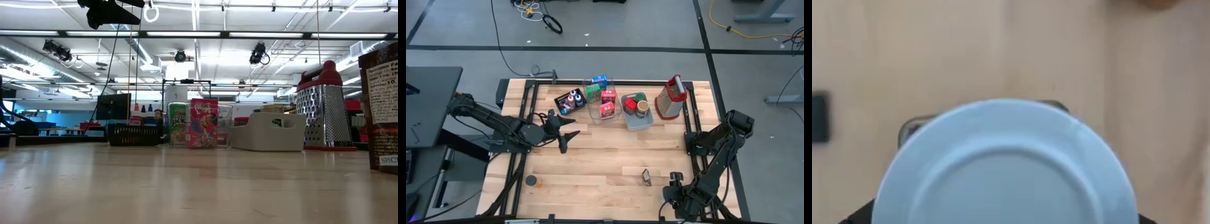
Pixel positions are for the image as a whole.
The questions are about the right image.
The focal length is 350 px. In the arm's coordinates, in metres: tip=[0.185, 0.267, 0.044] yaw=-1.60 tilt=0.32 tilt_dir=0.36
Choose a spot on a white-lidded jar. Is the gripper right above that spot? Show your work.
White-lidded jar: at (1005, 209)
Where the gripper would land: (997, 190)
Gap right in the picture ≈ 0.003 m
Gap up in the picture ≈ 0.009 m (measured parallel to the ground, though from here the point appears below the landing spot)
Picture right, in the arm's axes = (cos(yaw), sin(yaw)) = (cos(-1.60), sin(-1.60)) = (-0.029, -1.000)
Picture up, in the arm's axes = (-sin(yaw), cos(yaw)) = (1.000, -0.029)
Move = gap right · picture right + gap up · picture up = 0.003 · (-0.029, -1.000) + 0.009 · (1.000, -0.029) = (0.009, -0.003) m
Target = tip + move = (0.185, 0.267) + (0.009, -0.003) = (0.194, 0.264) m
Distance to move = √(0.009² + (-0.003)²) = 0.009 m
Lined up (within 0.02 m)? 0.009 < 0.02, so yes
